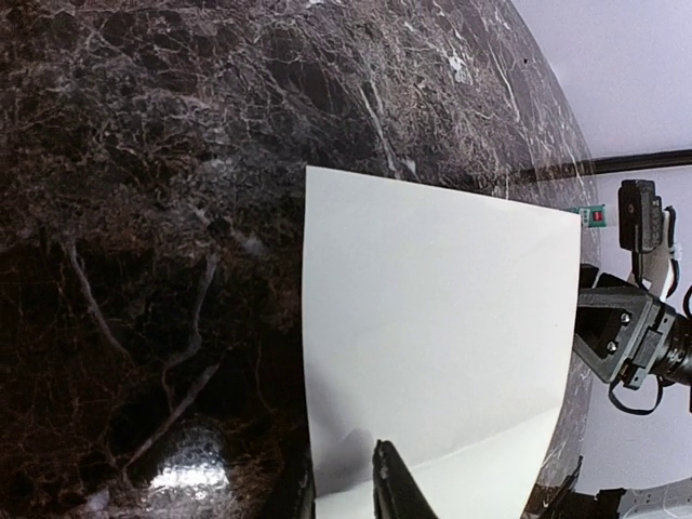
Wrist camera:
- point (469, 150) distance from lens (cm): 22.9
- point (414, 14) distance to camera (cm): 19.7
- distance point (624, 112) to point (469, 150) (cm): 63.4
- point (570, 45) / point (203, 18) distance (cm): 58.9
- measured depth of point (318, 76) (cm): 14.1
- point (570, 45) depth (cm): 43.7
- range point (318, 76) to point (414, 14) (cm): 11.3
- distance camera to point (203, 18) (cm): 10.6
